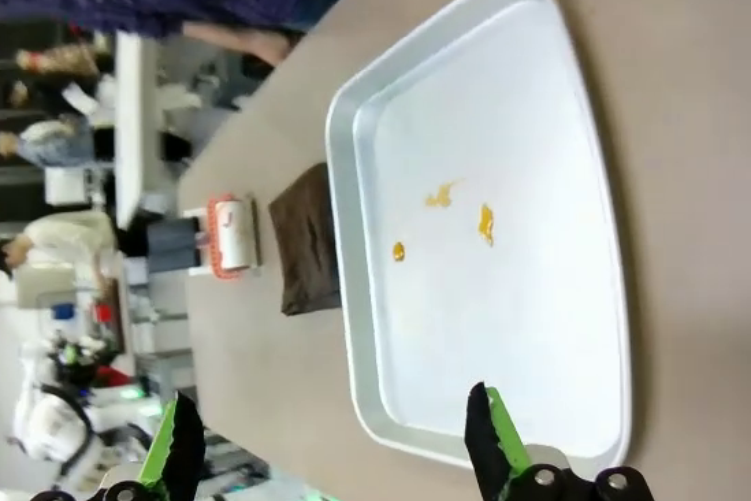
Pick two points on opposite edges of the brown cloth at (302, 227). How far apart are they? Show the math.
Physical span ≈ 16.8 cm
Edge pixels: (297, 179), (311, 311)
Span in the image = √((311 - 297)² + (311 - 179)²) = 133 px
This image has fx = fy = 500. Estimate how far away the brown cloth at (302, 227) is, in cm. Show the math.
Depth = focal length × physical span / span in the image = 500 × 16.8 / 133 = 63.2 cm
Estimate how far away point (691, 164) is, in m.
0.22
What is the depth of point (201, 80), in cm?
224.7
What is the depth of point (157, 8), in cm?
63.1
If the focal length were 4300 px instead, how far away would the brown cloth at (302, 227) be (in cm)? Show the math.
Depth = focal length × physical span / span in the image = 4300 × 16.8 / 133 = 543.2 cm
